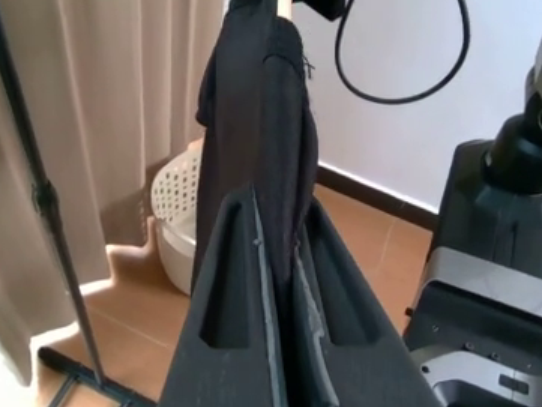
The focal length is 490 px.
Can you tell how far the surface at (380, 183) is from the camera, in m?
1.77 m
Can you tell how far the surface at (143, 232) is from the camera, in m?
1.51 m
Can you tell how far the surface at (177, 314) is from the camera, in m?
1.43 m
Can you tell how far the surface at (194, 59) is from the camera, in m?
1.40 m
Can you tell how far the surface at (152, 144) is from the camera, in m?
1.34 m
Can you tell how far the surface at (440, 143) is from the camera, in m?
1.56 m
In the actual world, the surface at (440, 143) is how far from the surface at (237, 214), in m?
1.55 m
